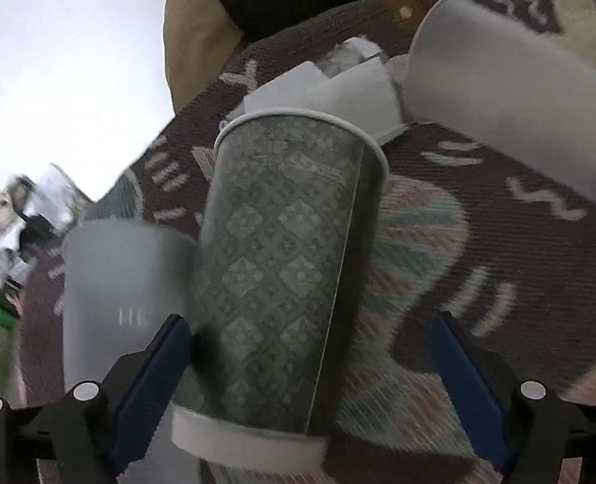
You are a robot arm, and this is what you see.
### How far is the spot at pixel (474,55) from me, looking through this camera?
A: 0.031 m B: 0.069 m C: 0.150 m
C

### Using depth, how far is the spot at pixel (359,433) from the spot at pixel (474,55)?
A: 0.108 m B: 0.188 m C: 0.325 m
B

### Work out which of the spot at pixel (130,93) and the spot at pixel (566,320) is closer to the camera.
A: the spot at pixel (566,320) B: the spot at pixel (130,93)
A

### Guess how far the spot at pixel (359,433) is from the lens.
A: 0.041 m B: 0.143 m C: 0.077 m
B

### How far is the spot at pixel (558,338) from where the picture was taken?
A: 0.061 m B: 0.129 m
B

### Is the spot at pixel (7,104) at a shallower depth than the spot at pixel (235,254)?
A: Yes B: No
B

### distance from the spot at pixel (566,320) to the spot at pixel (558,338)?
0.009 m.

